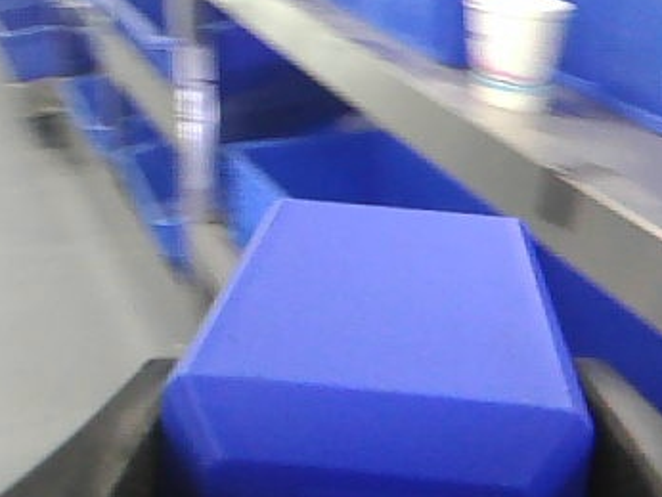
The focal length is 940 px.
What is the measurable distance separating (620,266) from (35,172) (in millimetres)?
2605

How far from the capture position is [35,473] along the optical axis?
94 mm

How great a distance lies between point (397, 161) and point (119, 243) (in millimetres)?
1078

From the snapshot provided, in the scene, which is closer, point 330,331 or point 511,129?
point 330,331

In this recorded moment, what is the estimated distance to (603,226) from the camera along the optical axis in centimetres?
59.4

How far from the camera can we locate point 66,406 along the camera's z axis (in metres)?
1.877

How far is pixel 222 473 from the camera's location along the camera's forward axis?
0.323ft

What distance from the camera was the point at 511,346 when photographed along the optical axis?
0.362 ft

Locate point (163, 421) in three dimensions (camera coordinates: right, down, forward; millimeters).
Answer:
(-18, 19, 106)

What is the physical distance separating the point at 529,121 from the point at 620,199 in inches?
7.05

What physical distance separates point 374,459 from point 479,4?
0.760m

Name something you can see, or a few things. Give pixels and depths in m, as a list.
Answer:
- blue block (370, 379): 0.100 m

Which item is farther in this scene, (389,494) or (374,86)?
(374,86)

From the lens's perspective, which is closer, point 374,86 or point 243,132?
point 374,86

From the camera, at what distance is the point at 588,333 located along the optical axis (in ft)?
4.111

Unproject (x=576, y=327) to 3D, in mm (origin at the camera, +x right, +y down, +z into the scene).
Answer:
(326, 105, 1248)

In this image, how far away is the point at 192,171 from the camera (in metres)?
1.693

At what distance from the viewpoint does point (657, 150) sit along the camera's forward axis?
2.330ft
